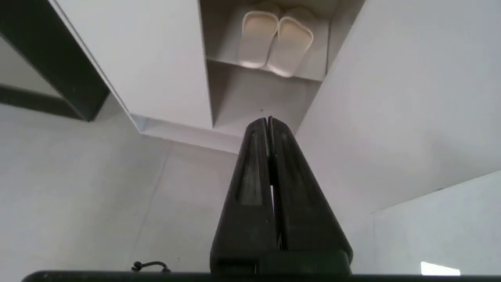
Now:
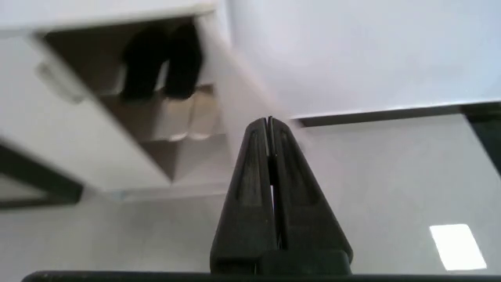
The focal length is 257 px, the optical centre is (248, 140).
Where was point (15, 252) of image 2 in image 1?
[12, 157]
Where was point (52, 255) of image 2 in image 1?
[52, 171]
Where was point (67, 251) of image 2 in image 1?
[69, 170]
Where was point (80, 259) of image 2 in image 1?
[81, 183]
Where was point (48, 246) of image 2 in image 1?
[49, 160]
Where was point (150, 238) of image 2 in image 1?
[165, 181]
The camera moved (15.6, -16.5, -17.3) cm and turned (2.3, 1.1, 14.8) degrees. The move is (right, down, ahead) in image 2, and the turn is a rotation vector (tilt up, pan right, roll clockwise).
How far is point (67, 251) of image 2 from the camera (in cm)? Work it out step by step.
In image 1: (69, 170)
Lens distortion: small
With the camera's turn undone = (69, 170) rotated by (-2.3, -1.1, -14.8) degrees = (75, 227)
Disparity in y = 227 − 251 = -24 px
Pixels from centre = 227 − 140 = 87 px
Depth = (focal length × move down − pixels from centre × move ahead) / disparity = (257 × (-16.5) − 87 × (-17.3)) / (-24) = (-4240.5 − (-1505.1)) / (-24) = -2735.4 / (-24) = 114.0 cm
